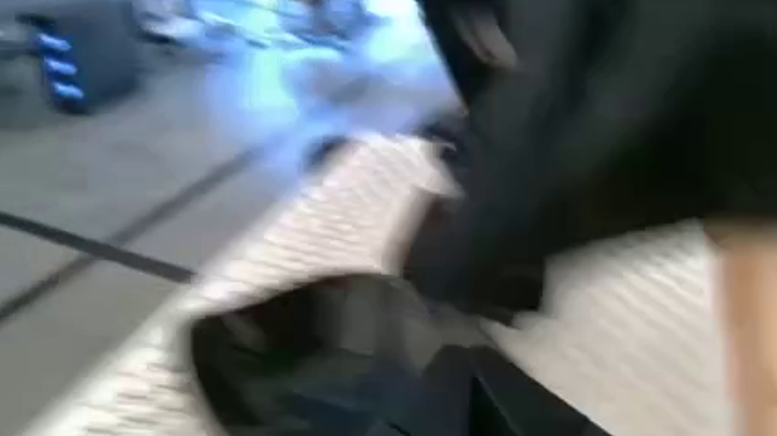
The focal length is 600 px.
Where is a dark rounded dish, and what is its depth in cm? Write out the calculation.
Position in the image: (305, 363)
Edges: (225, 431), (390, 277)
Span in the image = √((390 − 225)² + (431 − 277)²) = 226 px
Actual span ≈ 7.8 cm
Distance = focal length × actual span ÷ span in the image = 600 × 7.8 ÷ 226 = 20.7 cm
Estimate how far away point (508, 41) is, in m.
0.144
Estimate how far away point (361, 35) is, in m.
4.376
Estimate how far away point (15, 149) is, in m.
2.667
